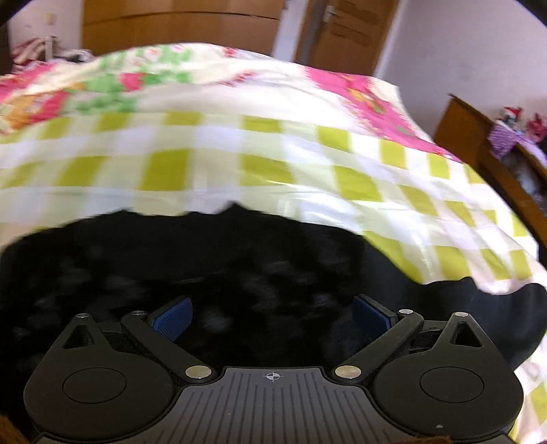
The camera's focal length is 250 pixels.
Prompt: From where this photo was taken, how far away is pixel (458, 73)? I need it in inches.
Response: Approx. 48.5 inches

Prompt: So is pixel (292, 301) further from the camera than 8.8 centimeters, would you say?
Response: Yep

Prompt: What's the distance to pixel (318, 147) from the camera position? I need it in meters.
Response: Approx. 0.331 meters

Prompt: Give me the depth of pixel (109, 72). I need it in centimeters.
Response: Approx. 51.3 centimeters

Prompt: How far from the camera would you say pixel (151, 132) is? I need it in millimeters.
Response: Approx. 287 millimeters

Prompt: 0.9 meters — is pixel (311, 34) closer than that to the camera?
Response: Nope

